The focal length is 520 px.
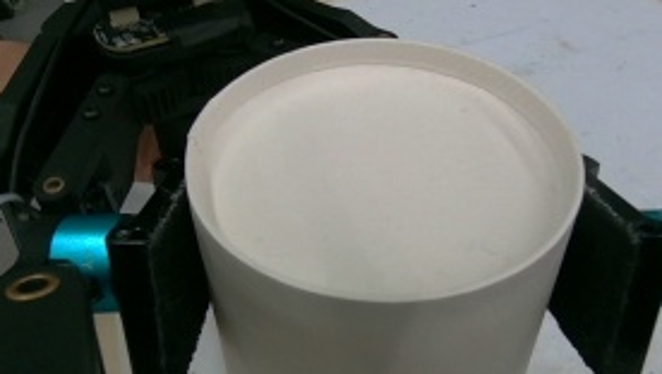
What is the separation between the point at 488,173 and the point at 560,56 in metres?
0.396

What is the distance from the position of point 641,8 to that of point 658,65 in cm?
10.5

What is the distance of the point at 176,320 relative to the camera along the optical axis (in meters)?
0.080

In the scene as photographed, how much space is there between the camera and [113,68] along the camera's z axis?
160mm

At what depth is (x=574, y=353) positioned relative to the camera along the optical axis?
0.760 feet

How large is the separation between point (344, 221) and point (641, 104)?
14.74 inches

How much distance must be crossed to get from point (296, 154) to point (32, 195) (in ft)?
0.280

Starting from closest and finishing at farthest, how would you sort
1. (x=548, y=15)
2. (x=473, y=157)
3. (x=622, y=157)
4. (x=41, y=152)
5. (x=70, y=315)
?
(x=70, y=315)
(x=473, y=157)
(x=41, y=152)
(x=622, y=157)
(x=548, y=15)

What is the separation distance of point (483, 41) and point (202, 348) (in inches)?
13.56

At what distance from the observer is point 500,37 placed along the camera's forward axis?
0.456 metres

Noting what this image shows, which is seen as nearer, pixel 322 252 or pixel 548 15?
pixel 322 252

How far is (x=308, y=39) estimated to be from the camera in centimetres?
17.9

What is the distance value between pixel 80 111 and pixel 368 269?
0.366 ft

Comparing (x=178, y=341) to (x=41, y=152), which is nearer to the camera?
(x=178, y=341)

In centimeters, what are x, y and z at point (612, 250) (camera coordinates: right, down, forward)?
(4.0, 0.9, 7.4)

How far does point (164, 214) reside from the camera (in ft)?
0.247

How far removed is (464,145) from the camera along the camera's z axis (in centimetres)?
8.3

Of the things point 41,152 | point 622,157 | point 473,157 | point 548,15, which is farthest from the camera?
point 548,15

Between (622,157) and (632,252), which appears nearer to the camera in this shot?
(632,252)

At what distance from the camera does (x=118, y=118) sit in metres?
0.148

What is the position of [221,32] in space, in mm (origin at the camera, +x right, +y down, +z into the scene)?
(-35, -49, 168)

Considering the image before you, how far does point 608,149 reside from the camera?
0.337 metres

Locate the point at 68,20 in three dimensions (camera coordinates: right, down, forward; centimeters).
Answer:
(-8.3, -5.3, 16.6)
